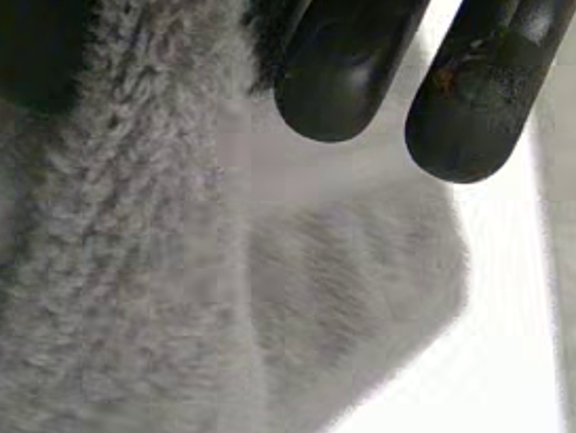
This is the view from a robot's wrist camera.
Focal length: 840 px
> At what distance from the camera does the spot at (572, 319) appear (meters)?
0.530
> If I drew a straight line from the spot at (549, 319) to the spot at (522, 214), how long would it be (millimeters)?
69
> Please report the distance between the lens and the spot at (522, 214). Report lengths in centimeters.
50.3
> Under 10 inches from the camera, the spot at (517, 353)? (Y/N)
N.
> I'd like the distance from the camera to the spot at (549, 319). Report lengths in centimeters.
52.2
